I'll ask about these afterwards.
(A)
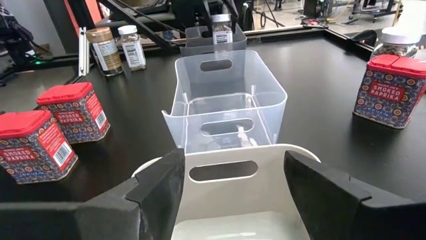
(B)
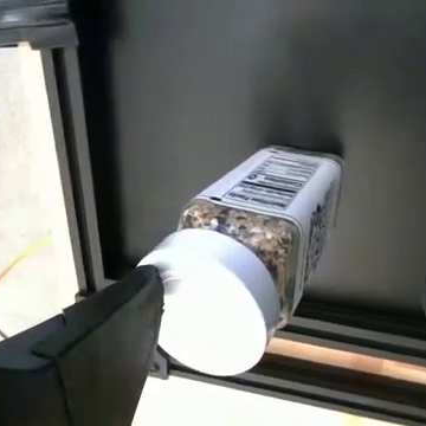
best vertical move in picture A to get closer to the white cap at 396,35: up
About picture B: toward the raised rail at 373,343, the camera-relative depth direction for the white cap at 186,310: farther
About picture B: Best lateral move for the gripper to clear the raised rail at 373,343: left.
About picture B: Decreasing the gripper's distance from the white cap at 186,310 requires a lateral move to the left.
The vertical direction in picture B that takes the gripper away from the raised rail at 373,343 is up.
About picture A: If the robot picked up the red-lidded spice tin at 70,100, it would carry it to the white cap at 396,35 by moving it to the right in the frame.
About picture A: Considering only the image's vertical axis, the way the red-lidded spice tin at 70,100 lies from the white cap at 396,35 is down.
